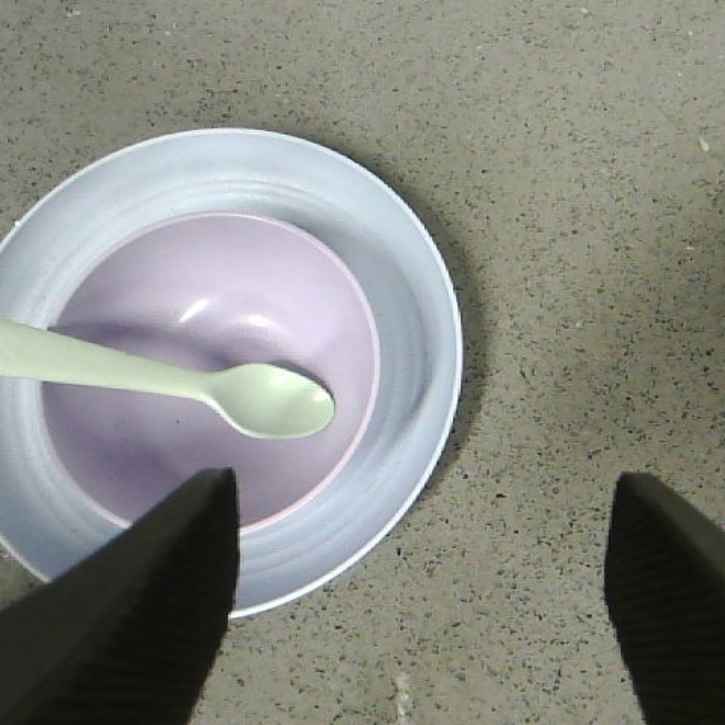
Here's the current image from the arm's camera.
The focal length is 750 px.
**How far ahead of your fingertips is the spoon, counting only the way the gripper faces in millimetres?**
about 201 millimetres

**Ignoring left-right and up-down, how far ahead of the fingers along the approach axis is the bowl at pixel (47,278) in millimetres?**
about 245 millimetres

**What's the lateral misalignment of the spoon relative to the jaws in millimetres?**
left: 70 millimetres

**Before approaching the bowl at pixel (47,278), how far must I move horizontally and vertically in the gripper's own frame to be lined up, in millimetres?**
left: 179 millimetres, down: 32 millimetres

